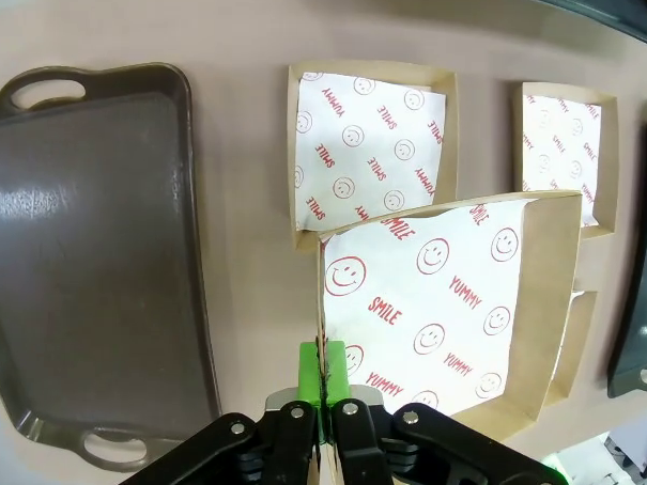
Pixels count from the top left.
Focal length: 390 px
The spot at (x=24, y=71) and the held box at (x=446, y=306): which of them is farther from the lens? Tell me briefly.
Answer:
The spot at (x=24, y=71) is the more distant one.
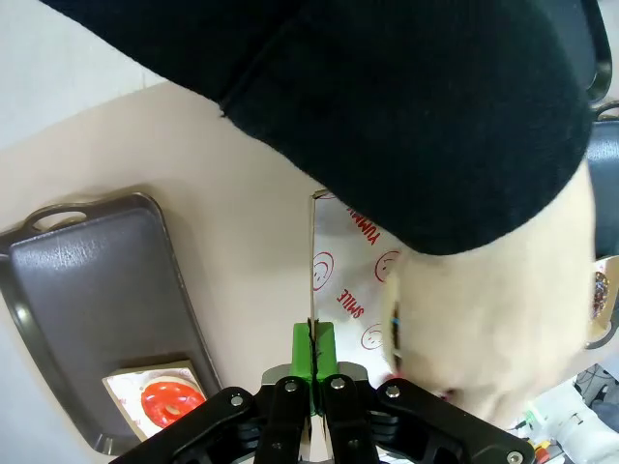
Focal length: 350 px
The spot at (x=44, y=153) and the spot at (x=27, y=375): which of them is farther from the lens? Tell me briefly.
Answer:
The spot at (x=27, y=375) is the more distant one.
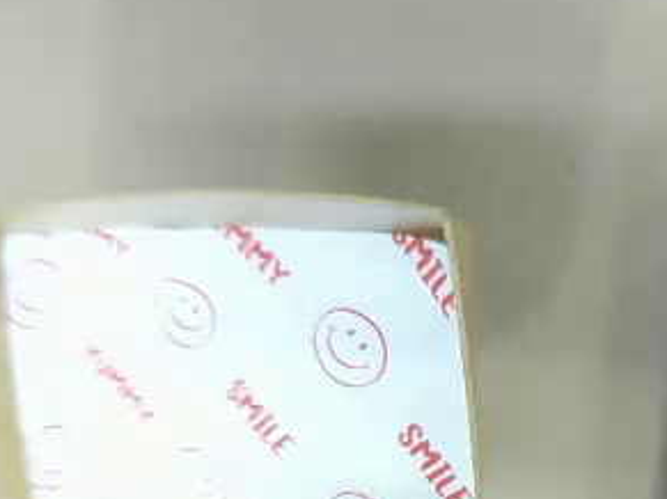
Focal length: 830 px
The spot at (x=276, y=296) and the spot at (x=546, y=415): which of them is farther from the lens? Tell me briefly.
Answer:
The spot at (x=546, y=415) is the more distant one.
